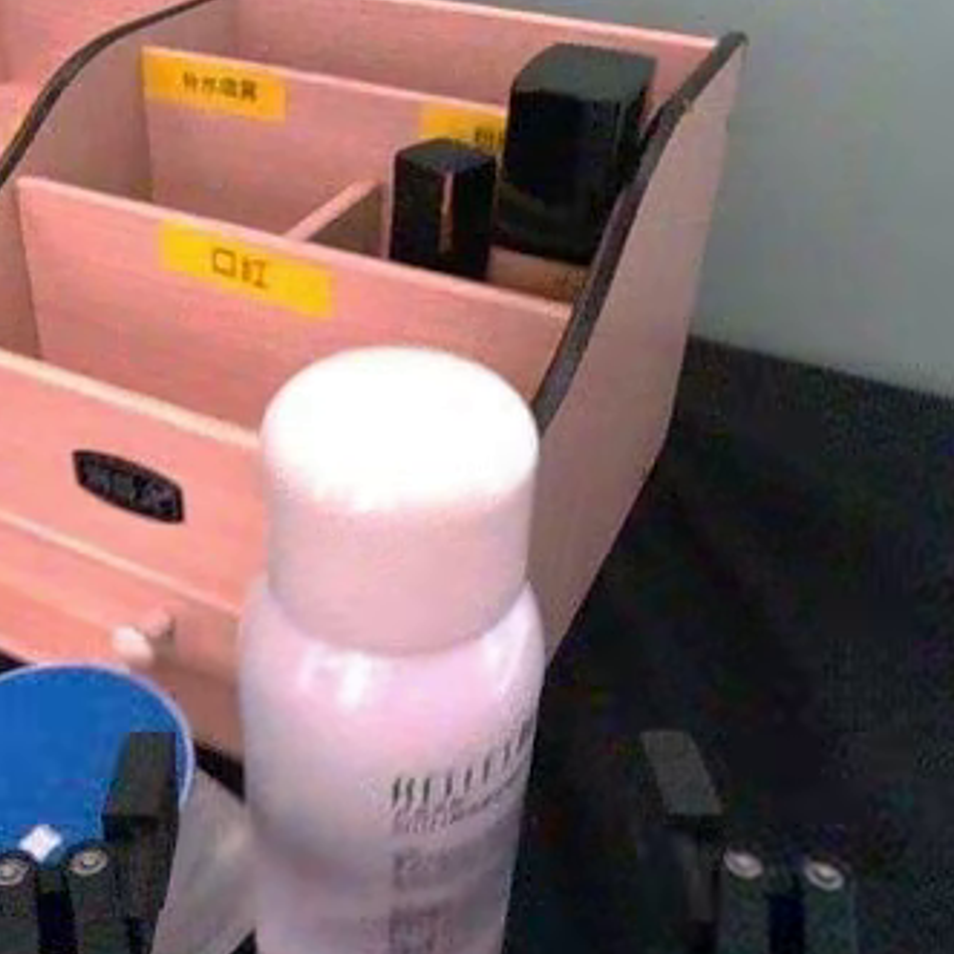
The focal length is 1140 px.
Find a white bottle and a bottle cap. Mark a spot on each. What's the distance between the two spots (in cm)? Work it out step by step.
White bottle: at (390, 638), depth ≈ 14.1 cm
Bottle cap: at (402, 451), depth ≈ 13.4 cm
Offset across the image ≈ 2.3 cm
Depth offset = 14.1 - 13.4 = 0.7 cm
Distance = sqrt(offset across the image^2 + depth offset^2) = sqrt(2.3^2 + 0.7^2) = 2.4 cm
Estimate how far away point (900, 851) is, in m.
0.254
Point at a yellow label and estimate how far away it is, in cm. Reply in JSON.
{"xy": [255, 272], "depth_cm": 28.0}
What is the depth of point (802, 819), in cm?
26.0
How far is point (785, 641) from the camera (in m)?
0.307
